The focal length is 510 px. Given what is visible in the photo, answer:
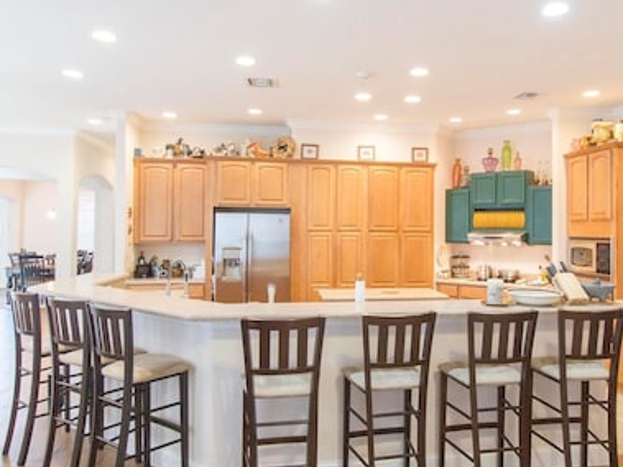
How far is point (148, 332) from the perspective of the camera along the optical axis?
357 centimetres

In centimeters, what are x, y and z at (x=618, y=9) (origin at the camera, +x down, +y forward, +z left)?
(-144, 305, -198)

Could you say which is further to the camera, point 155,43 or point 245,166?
point 245,166

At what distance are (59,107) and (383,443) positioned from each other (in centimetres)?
534

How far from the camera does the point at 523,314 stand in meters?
2.72

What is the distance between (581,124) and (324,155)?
3.18 metres

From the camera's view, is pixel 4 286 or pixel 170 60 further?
pixel 4 286

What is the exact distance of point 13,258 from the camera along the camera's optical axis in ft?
37.0

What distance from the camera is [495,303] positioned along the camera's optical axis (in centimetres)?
329

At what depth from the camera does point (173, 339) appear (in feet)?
11.1

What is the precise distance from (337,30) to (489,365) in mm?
2485

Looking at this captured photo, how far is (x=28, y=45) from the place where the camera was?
4.10 m

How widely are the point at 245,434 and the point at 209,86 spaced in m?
3.53

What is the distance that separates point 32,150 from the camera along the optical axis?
7413 millimetres

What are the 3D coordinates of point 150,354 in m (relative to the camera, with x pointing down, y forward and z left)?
(0.79, 3.42, 1.04)

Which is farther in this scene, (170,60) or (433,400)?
(170,60)

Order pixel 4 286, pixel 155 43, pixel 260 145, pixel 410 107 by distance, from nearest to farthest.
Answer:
pixel 155 43, pixel 410 107, pixel 260 145, pixel 4 286

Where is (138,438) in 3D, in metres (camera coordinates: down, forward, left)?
(1.32, 3.43, 1.10)

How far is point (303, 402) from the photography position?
3.18 m

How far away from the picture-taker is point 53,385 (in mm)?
3544

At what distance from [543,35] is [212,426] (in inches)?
136

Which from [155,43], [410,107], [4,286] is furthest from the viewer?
[4,286]

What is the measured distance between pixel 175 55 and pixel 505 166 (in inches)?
175
